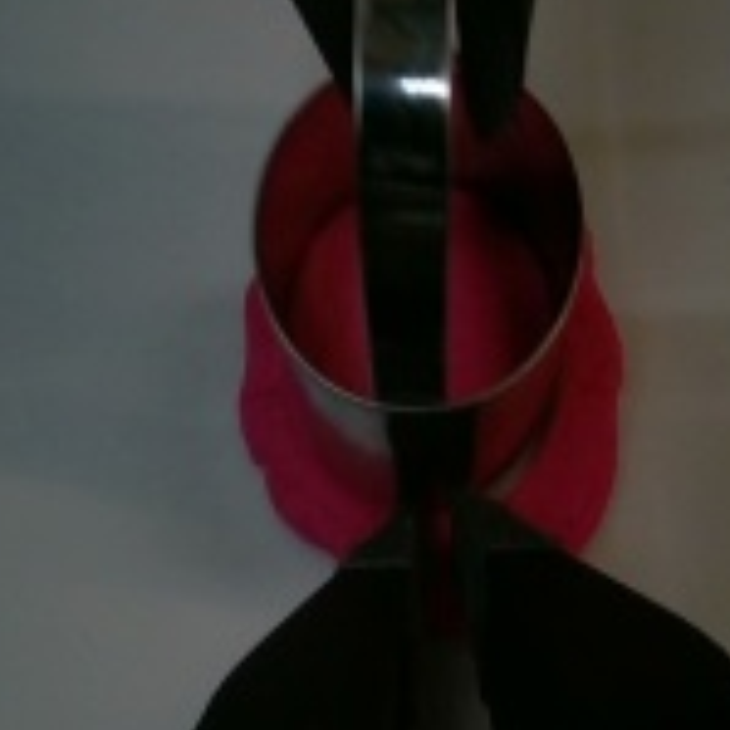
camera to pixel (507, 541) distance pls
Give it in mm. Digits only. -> 120
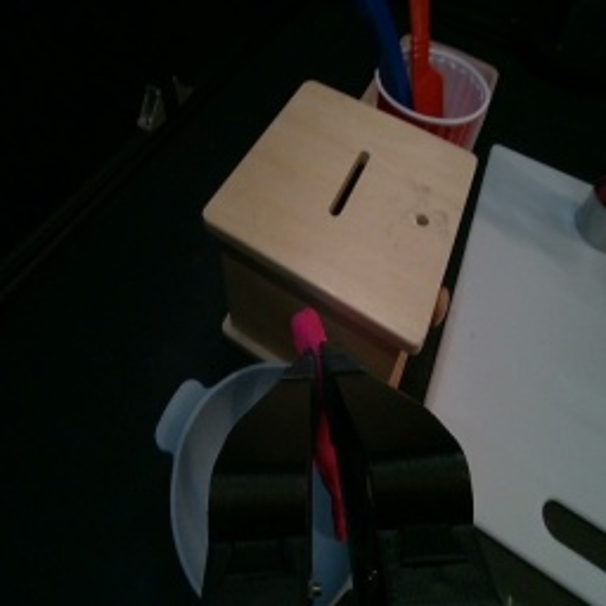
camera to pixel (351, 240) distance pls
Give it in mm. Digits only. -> 228
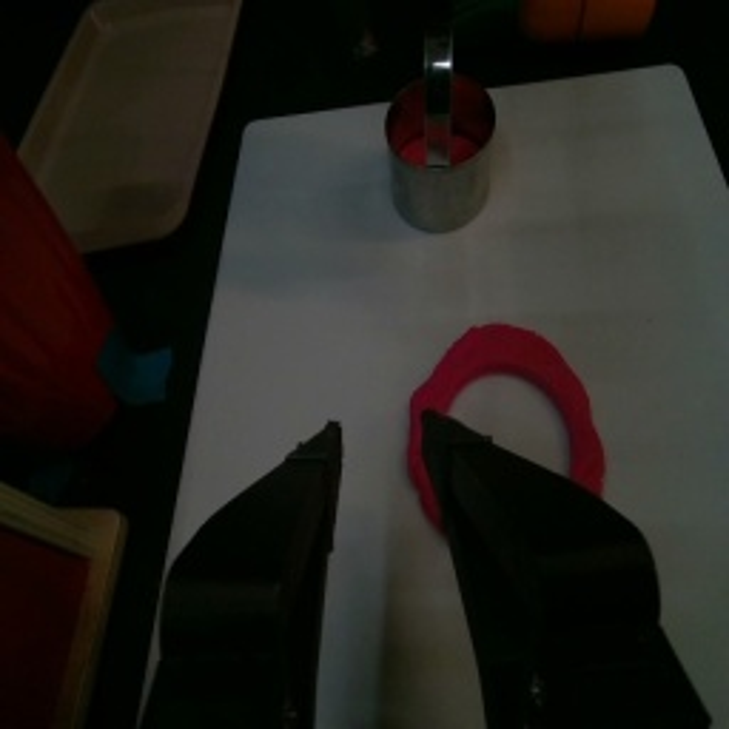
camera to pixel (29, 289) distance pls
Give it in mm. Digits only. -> 185
